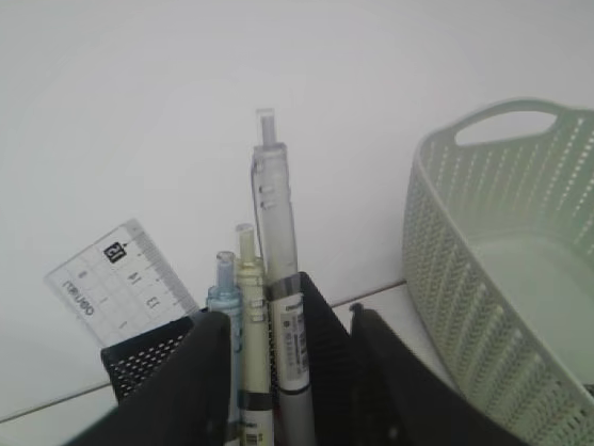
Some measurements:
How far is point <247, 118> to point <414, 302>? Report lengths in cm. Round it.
21
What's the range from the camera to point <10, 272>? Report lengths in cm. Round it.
30
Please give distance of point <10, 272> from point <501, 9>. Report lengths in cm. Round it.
59
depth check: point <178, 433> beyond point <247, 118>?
no
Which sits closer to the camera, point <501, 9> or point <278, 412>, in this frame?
point <278, 412>
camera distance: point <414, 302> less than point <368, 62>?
yes
